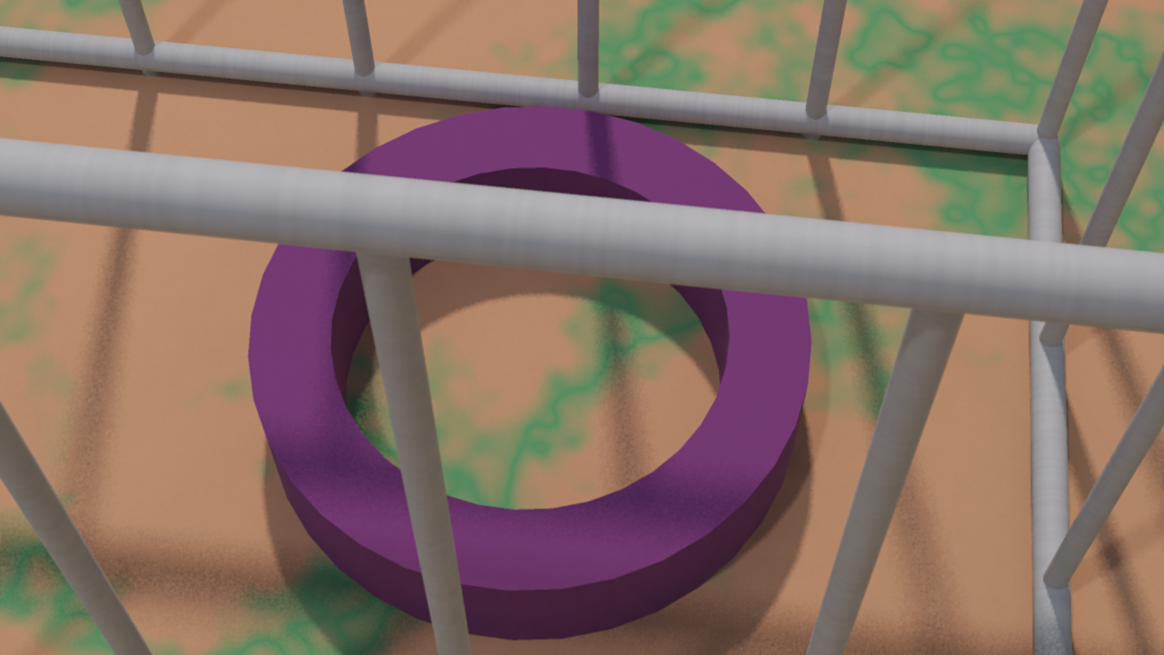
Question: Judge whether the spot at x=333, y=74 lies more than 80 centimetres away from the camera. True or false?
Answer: false

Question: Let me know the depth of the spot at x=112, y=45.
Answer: 38.9 centimetres

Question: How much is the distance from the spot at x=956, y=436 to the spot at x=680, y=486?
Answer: 6.6 centimetres

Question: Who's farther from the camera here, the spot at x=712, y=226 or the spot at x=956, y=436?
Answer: the spot at x=956, y=436

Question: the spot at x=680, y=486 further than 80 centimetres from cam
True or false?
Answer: false

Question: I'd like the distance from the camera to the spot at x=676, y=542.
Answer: 30.8 centimetres

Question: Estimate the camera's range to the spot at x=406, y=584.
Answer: 31.3 centimetres

